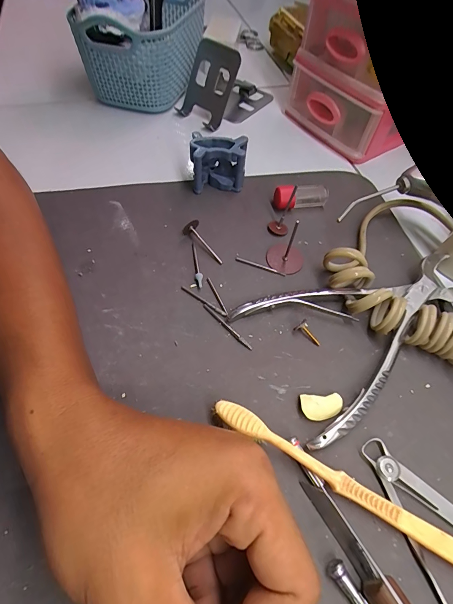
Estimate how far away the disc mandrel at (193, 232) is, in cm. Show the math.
Endpoints: (194, 219), (221, 265)
Physical size ≈ 4.4 cm
Size in pixels = sqrt((221 - 194)^2 + (265 - 219)^2) = 53 px
Focal length ≈ 330 px
Distance from the camera = focal length * physical size / size in pixels = 330 * 4.4 / 53 = 27.4 cm
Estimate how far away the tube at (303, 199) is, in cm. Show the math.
Endpoints: (272, 198), (328, 195)
Physical size ≈ 5.4 cm
Size in pixels = sqrt((328 - 272)^2 + (198 - 195)^2) = 56 px
Distance from the camera = focal length * physical size / size in pixels = 330 * 5.4 / 56 = 31.8 cm
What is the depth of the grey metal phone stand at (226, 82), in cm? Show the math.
Endpoints: (192, 66), (272, 99)
Physical size ≈ 10.3 cm
Size in pixels = sqrt((272 - 192)^2 + (99 - 66)^2) = 87 px
Distance from the camera = focal length * physical size / size in pixels = 330 * 10.3 / 87 = 39.1 cm
